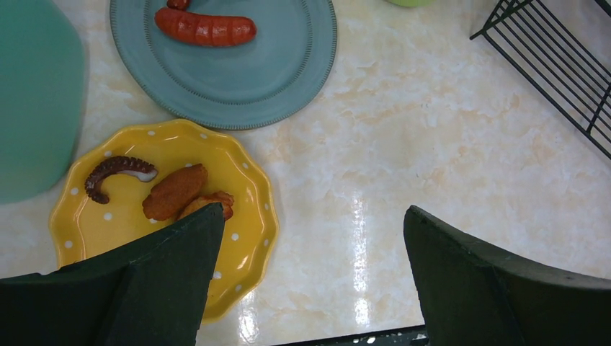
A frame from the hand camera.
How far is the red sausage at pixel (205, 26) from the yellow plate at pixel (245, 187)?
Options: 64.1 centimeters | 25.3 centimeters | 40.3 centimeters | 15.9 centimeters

15.9 centimeters

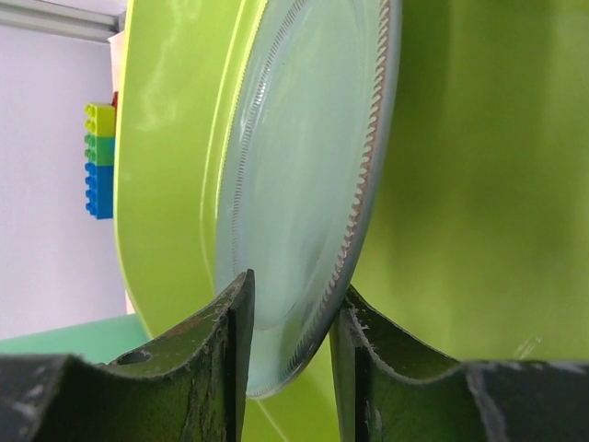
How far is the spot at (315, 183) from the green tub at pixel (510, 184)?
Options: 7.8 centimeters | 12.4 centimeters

7.8 centimeters

